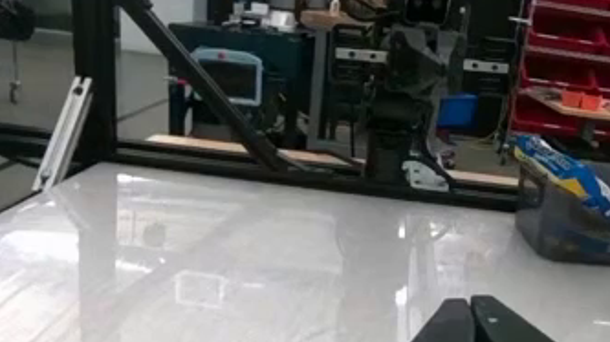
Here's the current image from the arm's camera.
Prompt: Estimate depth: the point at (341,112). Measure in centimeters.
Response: Approximately 325.9cm

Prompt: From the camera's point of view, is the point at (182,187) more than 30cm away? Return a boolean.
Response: True

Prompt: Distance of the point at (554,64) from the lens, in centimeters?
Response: Approximately 385.7cm

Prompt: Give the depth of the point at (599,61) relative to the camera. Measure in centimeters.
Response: Approximately 368.9cm

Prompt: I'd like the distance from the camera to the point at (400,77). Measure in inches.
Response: Approximately 23.3in

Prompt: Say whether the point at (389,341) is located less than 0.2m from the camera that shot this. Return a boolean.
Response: False

